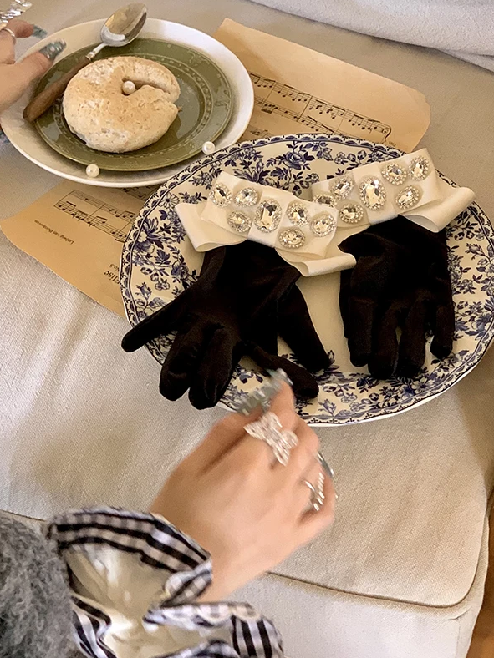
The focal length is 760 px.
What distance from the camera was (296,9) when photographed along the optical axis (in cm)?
87

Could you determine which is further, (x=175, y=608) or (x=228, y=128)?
(x=228, y=128)

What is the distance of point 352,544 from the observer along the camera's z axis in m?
0.55

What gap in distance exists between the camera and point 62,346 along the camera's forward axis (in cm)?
64

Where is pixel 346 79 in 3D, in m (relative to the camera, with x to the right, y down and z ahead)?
(0.11, -0.26, 0.80)

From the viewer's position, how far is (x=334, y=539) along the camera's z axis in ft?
1.81

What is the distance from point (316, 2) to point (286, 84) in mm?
126

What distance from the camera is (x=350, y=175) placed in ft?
2.15

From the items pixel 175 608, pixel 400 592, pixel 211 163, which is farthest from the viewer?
pixel 211 163

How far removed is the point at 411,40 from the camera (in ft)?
2.70

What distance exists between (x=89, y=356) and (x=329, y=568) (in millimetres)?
255

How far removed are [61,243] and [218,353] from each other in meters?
0.23

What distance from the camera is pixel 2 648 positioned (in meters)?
0.38

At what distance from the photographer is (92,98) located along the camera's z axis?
700mm

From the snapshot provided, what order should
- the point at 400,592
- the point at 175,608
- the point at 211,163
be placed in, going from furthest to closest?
the point at 211,163
the point at 400,592
the point at 175,608

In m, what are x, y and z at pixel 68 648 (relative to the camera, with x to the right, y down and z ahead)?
(-0.10, 0.18, 0.43)

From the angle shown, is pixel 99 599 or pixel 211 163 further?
pixel 211 163

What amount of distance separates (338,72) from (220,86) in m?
0.13

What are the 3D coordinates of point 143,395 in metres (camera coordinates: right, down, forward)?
(-0.08, 0.05, 0.61)

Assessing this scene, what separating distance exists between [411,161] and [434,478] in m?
0.26

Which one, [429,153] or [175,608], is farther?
[429,153]

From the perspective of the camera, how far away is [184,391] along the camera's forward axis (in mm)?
555

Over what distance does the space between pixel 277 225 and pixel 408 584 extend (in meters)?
0.29
